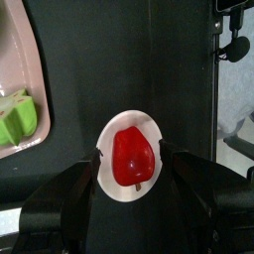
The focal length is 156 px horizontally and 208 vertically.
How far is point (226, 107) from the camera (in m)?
0.426
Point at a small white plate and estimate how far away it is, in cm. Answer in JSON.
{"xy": [149, 124], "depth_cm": 21.1}
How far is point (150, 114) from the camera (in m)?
0.220
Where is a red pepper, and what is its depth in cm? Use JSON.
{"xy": [132, 155], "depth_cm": 17.2}
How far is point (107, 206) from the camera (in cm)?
22.6
